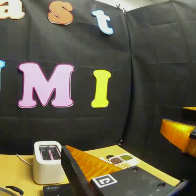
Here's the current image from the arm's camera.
The white toaster at pixel column 47, row 162 further away than the surface at column 11, row 141? no
How much distance separates the camera from the surface at column 137, row 26 in centimetres? I'd estimate 106.5 centimeters.
Under 60 centimeters from the camera, the surface at column 73, row 0? no
Need to know if the wooden table at pixel column 16, row 174 is further from the camera than the surface at column 130, row 121. no
What distance separates the surface at column 28, row 41 from the camera in centimetres? Around 64.4 centimeters.
